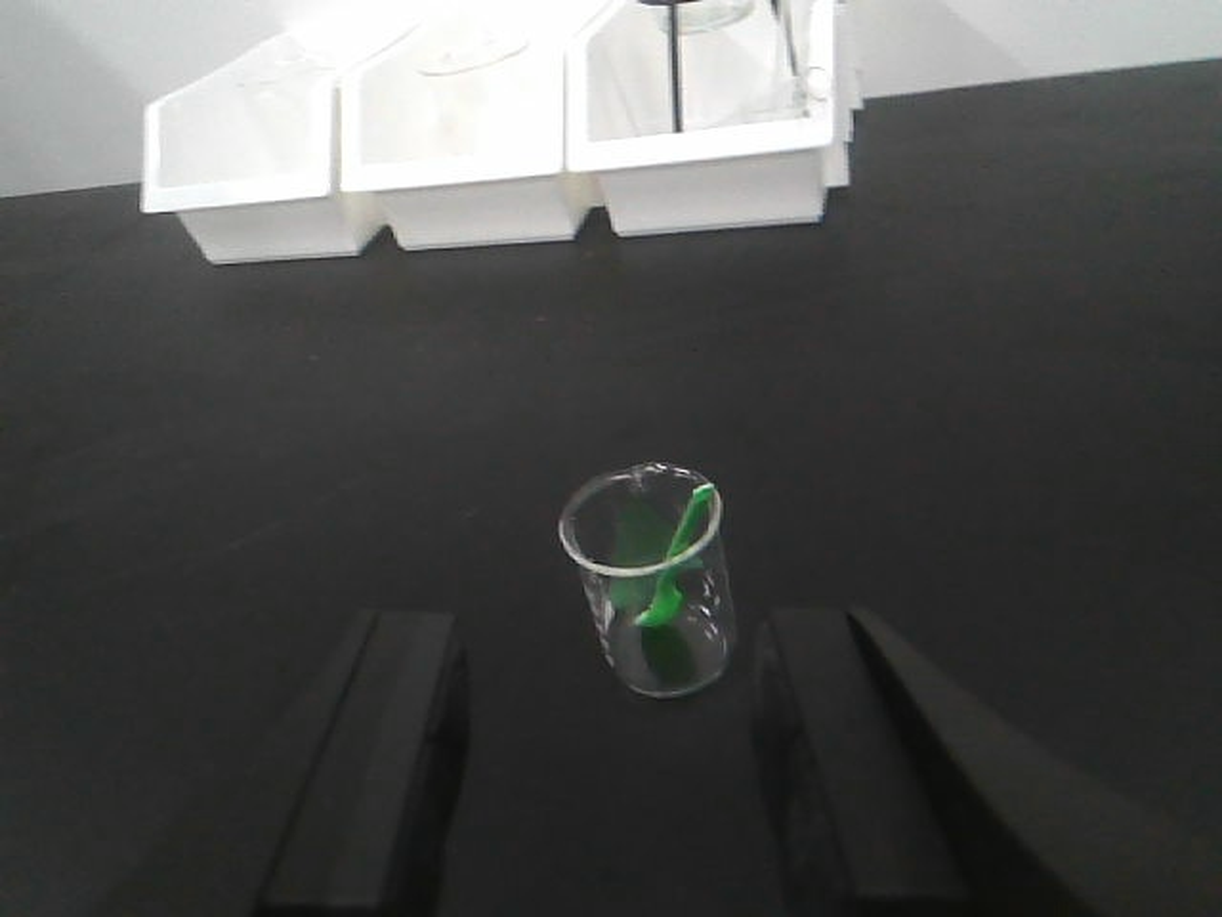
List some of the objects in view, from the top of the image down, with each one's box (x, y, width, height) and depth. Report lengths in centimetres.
- white plastic bin: [567, 0, 281, 235], 55.3 cm
- white plastic bin: [141, 34, 241, 230], 71.2 cm
- clear glass cup: [559, 462, 176, 235], 28.6 cm
- green plastic spoon: [634, 483, 82, 144], 27.1 cm

